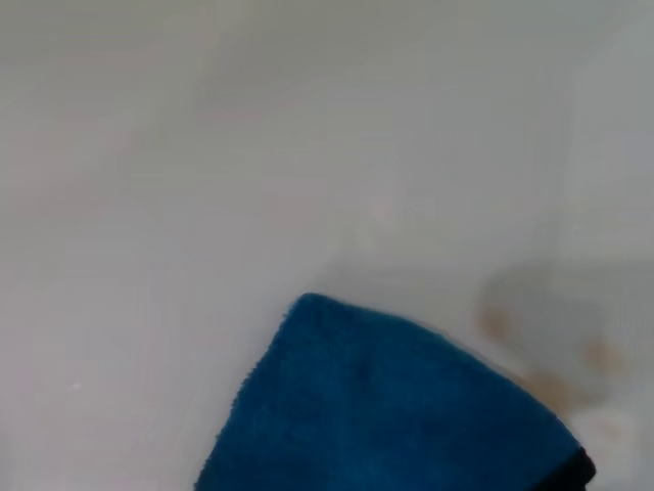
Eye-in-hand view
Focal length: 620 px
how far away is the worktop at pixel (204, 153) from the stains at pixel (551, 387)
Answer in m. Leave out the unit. 0.148
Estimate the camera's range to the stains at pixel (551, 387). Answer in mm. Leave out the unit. 219
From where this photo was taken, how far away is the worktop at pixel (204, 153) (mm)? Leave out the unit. 223
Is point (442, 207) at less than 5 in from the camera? No.
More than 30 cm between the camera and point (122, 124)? No.
